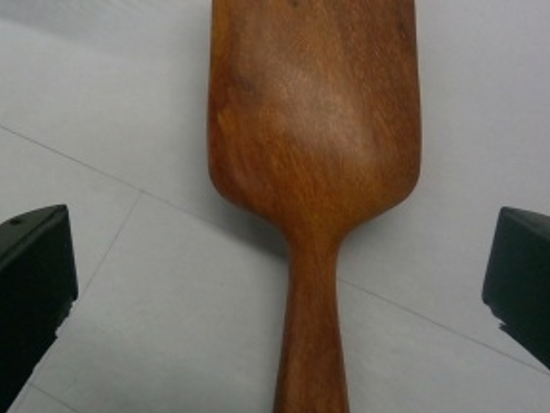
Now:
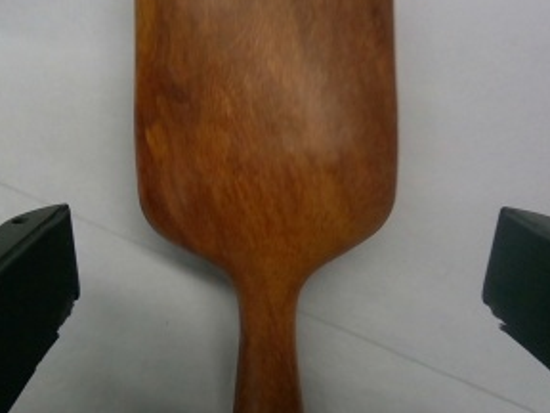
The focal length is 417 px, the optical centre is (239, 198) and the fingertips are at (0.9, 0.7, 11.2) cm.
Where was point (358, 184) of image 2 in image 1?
[388, 157]
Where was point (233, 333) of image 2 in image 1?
[281, 290]
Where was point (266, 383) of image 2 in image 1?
[311, 322]
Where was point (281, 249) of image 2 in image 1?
[326, 206]
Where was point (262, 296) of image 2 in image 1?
[309, 246]
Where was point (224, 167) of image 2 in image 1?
[281, 140]
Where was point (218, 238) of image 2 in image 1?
[274, 196]
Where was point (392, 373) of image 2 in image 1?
[420, 335]
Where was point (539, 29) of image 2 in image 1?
[542, 54]
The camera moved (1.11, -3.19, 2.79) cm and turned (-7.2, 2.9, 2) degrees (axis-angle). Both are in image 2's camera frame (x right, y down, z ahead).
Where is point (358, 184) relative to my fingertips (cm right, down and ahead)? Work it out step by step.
Same point in image 1: (388, 157)
Lens distortion: small
With the camera's turn undone = (388, 157) rotated by (7.2, -2.9, -2) degrees = (365, 99)
Shift in y = 99 - 184 = -85 px
Pixels from centre = 99 - 198 = -99 px
Depth = (focal length * move down - pixels from centre * move ahead) / shift = (417 * (-3.19) - (-99) * 2.79) / (-85) = (-1330.23 - (-276.21)) / (-85) = -1054.02 / (-85) = 12.4 cm
Right of the camera = (x - centre x) * depth / focal length = (358 - 239) * 12.4 / 417 = 3.5 cm
Down from the camera = (y - centre y) * depth / focal length = (184 - 198) * 12.4 / 417 = -0.4 cm
Offset = (right, down, depth) - fingertips = (3.5, -0.4, 12.4) - (0.9, 0.7, 11.2) = (2.6, -1.1, 1.2) cm
Between the fingers? maybe
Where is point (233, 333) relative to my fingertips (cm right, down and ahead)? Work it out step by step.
Same point in image 1: (281, 290)
Lens distortion: small
With the camera's turn undone = (281, 290) rotated by (7.2, -2.9, -2) degrees = (261, 235)
Shift in y = 235 - 333 = -98 px
Pixels from centre = 235 - 198 = 37 px
Depth = (focal length * move down - pixels from centre * move ahead) / shift = (417 * (-3.19) - 37 * 2.79) / (-98) = (-1330.23 - 103.23) / (-98) = -1433.46 / (-98) = 14.6 cm
Right of the camera = (x - centre x) * depth / focal length = (233 - 239) * 14.6 / 417 = -0.2 cm
Down from the camera = (y - centre y) * depth / focal length = (333 - 198) * 14.6 / 417 = 4.7 cm
Offset = (right, down, depth) - fingertips = (-0.2, 4.7, 14.6) - (0.9, 0.7, 11.2) = (-1.1, 4.0, 3.4) cm
Between the fingers? no
